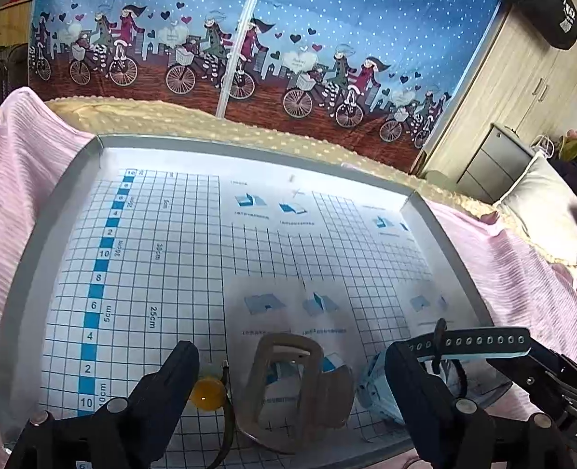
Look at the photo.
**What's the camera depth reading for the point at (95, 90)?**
approximately 71.1 centimetres

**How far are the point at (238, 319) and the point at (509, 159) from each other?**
approximately 122.1 centimetres

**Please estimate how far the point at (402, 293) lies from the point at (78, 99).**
approximately 44.0 centimetres

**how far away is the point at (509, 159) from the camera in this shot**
approximately 91.1 centimetres

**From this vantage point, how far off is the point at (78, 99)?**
approximately 28.4 centimetres

